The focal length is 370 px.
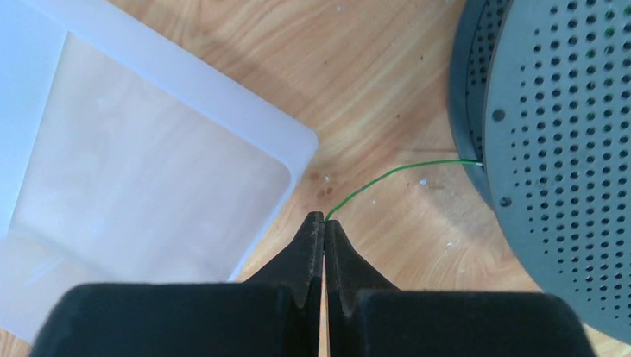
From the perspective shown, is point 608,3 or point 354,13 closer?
point 608,3

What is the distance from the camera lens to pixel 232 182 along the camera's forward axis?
0.706ft

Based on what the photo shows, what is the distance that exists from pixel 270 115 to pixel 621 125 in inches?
5.42

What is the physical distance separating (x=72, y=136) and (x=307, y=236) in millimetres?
181

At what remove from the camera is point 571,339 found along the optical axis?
3.1cm

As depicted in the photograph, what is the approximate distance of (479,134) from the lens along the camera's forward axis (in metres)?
0.177

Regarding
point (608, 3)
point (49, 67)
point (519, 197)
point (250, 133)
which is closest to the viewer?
point (608, 3)

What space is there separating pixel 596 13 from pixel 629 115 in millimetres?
33

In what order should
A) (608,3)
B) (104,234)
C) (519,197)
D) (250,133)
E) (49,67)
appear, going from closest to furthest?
(608,3), (519,197), (250,133), (49,67), (104,234)

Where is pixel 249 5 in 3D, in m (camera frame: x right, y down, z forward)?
(-0.032, -0.084, 0.182)

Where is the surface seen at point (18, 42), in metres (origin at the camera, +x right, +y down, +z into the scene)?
(-0.140, -0.064, 0.178)

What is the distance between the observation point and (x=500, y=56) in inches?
4.26

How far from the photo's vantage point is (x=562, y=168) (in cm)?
11.8

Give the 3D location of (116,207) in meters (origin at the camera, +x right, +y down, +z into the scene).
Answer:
(-0.124, 0.018, 0.235)

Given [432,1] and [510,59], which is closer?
[510,59]

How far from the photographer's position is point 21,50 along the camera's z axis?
18.3cm

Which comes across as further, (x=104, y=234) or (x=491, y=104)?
(x=104, y=234)

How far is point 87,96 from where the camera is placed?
0.211 metres

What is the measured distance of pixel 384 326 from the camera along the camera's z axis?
0.032m

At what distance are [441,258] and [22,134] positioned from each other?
0.831 ft

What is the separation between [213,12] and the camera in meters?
0.186

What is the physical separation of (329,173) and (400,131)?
0.044 m

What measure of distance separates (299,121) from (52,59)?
0.455 feet
